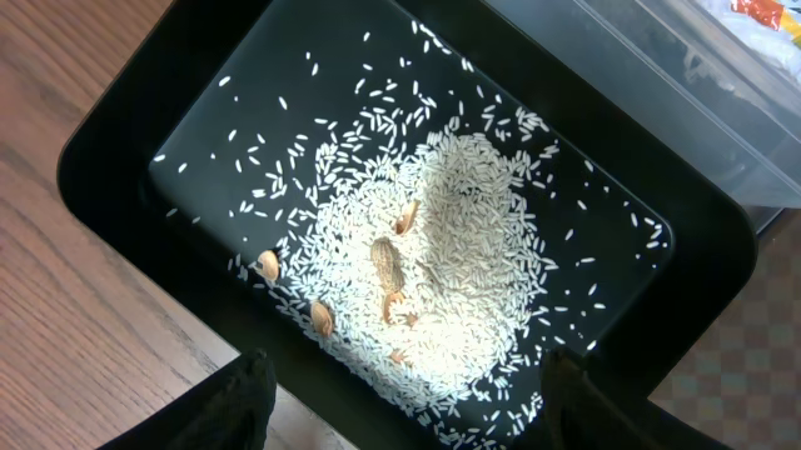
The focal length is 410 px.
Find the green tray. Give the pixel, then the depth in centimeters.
I can't spot any green tray.
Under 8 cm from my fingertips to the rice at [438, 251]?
no
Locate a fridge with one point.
I can't answer that: there isn't a fridge in the photo.
